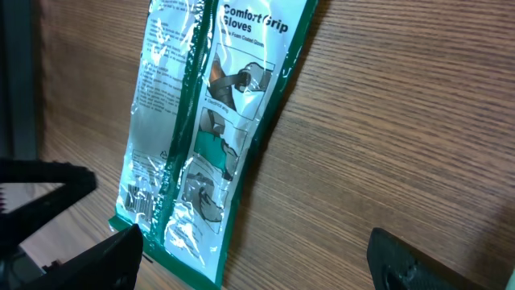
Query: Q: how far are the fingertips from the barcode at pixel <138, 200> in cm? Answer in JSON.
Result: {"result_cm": 19.1}
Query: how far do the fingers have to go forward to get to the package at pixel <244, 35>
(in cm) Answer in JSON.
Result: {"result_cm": 10.8}
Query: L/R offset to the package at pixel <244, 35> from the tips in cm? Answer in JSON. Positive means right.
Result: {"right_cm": -0.8}
